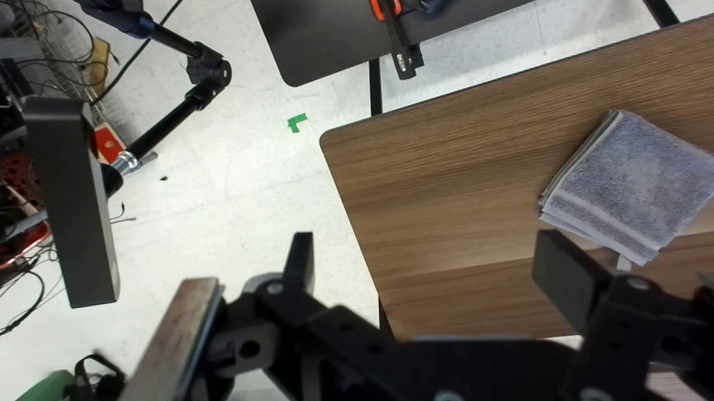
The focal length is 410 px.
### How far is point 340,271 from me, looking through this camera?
Maybe 177.6 cm.

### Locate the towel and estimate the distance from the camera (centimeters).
636,184, 55.3 cm

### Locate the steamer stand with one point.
I don't see a steamer stand.

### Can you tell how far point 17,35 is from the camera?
About 157.3 cm.

